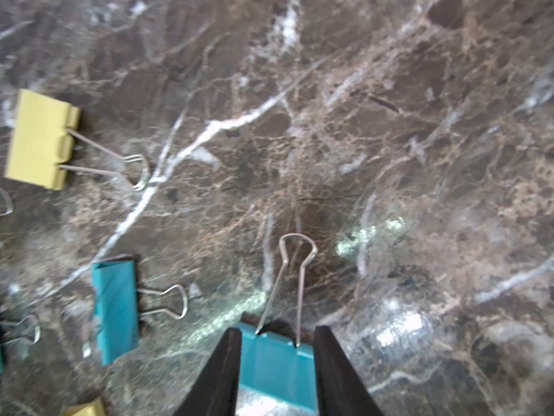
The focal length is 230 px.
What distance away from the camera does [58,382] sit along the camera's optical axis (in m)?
0.16

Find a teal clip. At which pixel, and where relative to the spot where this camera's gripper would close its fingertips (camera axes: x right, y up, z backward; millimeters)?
[276,364], offset (1, -26, -28)

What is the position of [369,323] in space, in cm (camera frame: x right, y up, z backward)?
(5.1, -5.9, -12.8)

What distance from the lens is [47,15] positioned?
153 millimetres

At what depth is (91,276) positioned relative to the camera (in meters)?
0.15

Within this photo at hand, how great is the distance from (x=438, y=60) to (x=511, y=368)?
0.488 ft

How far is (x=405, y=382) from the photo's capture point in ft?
0.41

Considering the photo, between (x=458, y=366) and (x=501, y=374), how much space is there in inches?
0.76

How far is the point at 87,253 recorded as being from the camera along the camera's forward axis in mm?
154

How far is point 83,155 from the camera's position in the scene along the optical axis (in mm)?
152

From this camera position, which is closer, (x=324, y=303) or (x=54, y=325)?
(x=324, y=303)

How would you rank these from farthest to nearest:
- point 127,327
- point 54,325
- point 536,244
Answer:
point 54,325, point 127,327, point 536,244

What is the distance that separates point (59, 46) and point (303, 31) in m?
0.16

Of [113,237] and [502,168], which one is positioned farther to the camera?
[113,237]

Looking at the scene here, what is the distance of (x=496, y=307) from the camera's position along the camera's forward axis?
0.12 metres

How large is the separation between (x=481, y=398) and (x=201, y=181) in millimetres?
185

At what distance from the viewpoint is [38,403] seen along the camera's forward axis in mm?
164

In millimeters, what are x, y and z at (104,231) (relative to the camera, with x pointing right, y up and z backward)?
(-114, -15, -151)
